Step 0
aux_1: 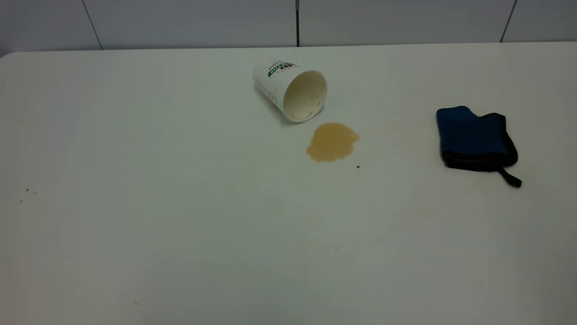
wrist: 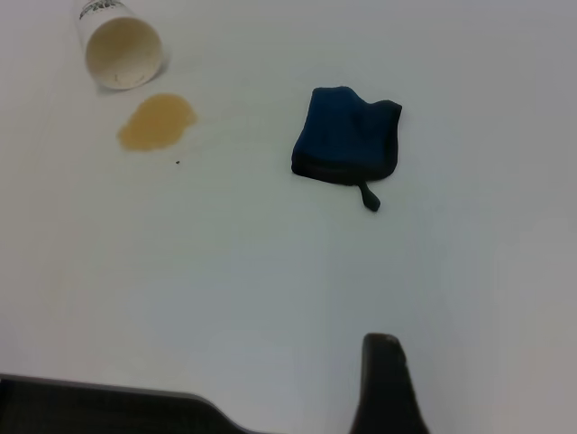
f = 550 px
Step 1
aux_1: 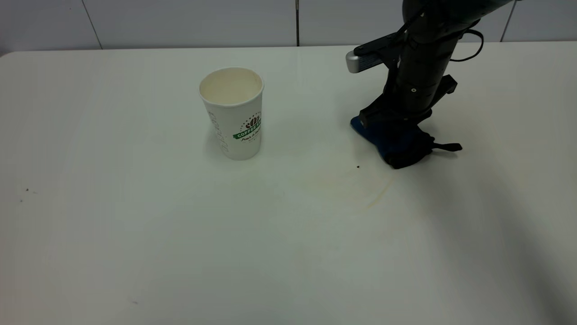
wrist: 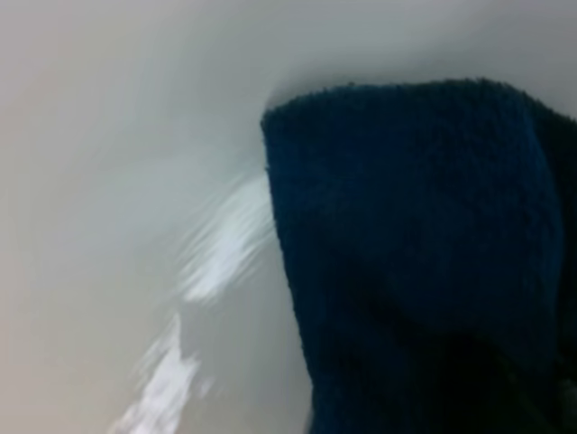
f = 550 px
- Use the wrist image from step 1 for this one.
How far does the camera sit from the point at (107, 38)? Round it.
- 11cm or so.
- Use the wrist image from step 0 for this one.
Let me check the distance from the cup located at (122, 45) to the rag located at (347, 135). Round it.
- Straight line: 27cm.
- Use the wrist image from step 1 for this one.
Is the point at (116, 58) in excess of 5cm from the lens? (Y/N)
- Y
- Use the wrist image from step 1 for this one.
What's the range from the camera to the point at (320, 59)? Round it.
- That's 11cm.
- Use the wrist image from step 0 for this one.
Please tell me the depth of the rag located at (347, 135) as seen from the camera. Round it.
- I'd estimate 59cm.
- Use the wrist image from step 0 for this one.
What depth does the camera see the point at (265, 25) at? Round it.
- It's roughly 70cm from the lens.
